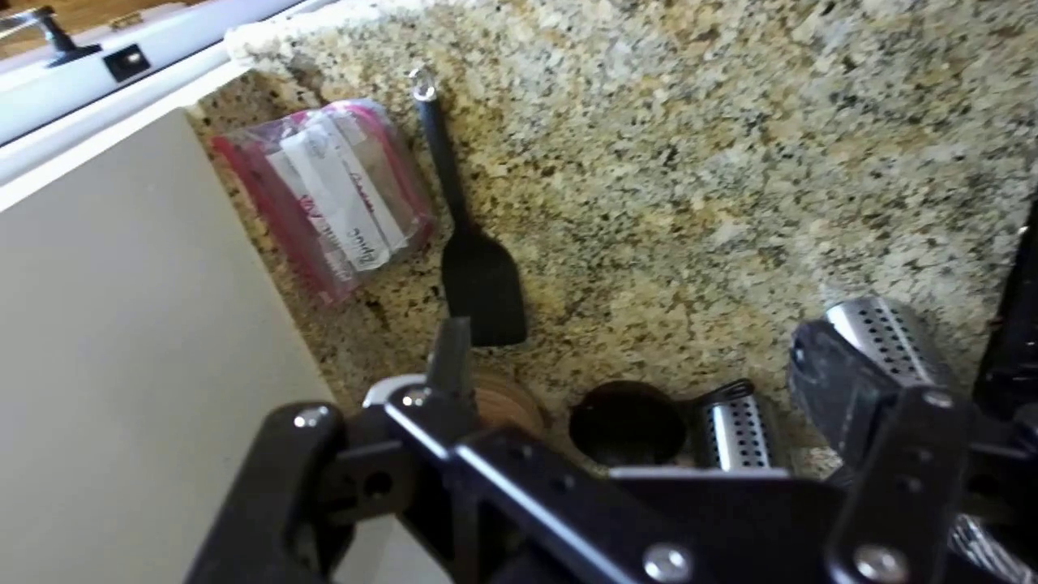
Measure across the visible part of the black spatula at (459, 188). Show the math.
True size ≈ 33.7 cm
Opposite edges: (432, 75), (497, 346)
Size in pixels = √((497 - 432)² + (346 - 75)²) = 279 px
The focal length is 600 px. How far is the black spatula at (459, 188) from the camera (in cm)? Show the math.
Depth = focal length · true size / size in pixels = 600 · 33.7 / 279 = 72.5 cm
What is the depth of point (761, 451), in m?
0.711
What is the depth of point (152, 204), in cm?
49.6
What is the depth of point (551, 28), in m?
0.553
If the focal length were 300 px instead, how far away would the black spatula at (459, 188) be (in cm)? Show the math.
Depth = focal length · true size / size in pixels = 300 · 33.7 / 279 = 36.2 cm
